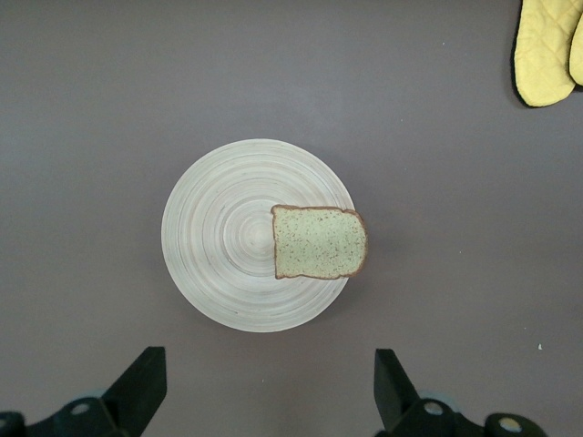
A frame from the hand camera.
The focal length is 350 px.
> What horizontal-and-vertical displacement aligns the gripper with the bread located at 319,241? Answer in a sentence.
Before approaching the bread located at 319,241, the arm must first move 1.8 in right and 0.1 in up.
> Which side of the fingers is the plate located at 228,273 on, and how far over? Answer in a sentence.
The arm's lateral step to align the jaws with the plate located at 228,273 is 3.8 in left.
> How far forward, along the gripper's axis, is the bread located at 319,241 from the tips of the jaws? Answer in a sentence.
Only counting the approach direction, the bread located at 319,241 is forward of the fingertip plane by 14.4 in.
